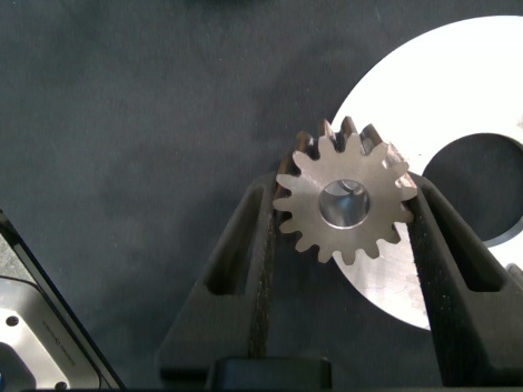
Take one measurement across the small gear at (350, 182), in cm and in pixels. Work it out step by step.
True span: about 3.7 cm
Opposite edges: (315, 245), (378, 135)
Apparent span = sqrt((378 - 315)^2 + (245 - 135)^2) = 127 px
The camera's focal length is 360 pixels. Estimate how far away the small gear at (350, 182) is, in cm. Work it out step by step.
Distance = focal length * true span / apparent span = 360 * 3.7 / 127 = 10.5 cm
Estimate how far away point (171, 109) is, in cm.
16.3
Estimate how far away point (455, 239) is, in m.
0.094
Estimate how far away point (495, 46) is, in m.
0.136
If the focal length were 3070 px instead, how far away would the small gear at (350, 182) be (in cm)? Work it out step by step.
Distance = focal length * true span / apparent span = 3070 * 3.7 / 127 = 89.4 cm
